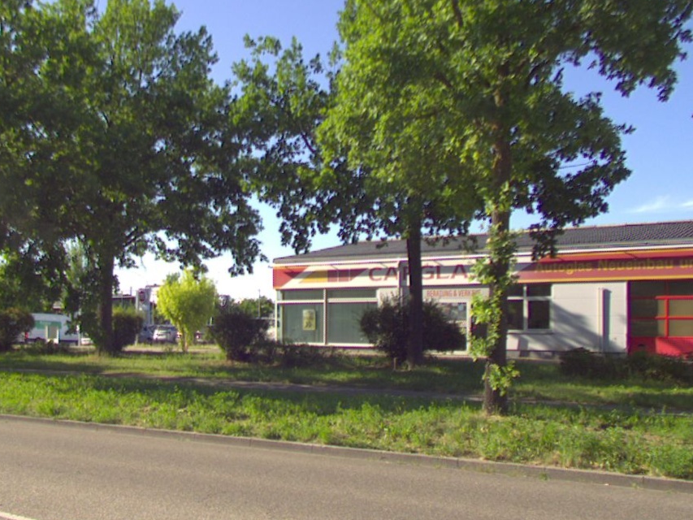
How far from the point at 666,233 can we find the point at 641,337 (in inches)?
149

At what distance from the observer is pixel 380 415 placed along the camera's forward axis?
12508 millimetres

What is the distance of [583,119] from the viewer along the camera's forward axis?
1153 centimetres

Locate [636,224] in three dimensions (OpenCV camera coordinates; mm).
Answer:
(12104, -1386, 38182)

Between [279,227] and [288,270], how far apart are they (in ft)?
43.5

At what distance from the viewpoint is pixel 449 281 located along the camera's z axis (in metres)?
33.6

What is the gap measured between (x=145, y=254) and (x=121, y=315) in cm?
258

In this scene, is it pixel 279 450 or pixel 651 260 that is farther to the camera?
pixel 651 260

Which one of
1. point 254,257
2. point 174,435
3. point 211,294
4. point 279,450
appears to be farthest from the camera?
point 211,294

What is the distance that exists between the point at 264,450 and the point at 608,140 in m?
6.46

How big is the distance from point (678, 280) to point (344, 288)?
40.7 feet

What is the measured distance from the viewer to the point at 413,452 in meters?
10.7

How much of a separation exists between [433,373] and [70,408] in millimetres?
10130

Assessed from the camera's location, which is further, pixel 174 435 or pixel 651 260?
pixel 651 260

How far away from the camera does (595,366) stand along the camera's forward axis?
20553 millimetres

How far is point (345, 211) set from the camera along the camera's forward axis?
20.3 m

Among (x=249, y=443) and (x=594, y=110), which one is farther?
(x=594, y=110)

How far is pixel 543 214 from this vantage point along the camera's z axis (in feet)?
66.0

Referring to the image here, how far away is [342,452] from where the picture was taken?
10886 mm

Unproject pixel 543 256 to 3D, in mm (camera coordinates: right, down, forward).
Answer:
(4411, -52, 20044)

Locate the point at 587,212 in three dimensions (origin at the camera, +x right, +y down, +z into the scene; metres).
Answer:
(5.57, -1.05, 20.88)

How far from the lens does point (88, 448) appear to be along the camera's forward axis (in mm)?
10810

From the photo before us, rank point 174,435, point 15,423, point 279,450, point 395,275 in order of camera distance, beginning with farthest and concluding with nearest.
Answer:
point 395,275 → point 15,423 → point 174,435 → point 279,450
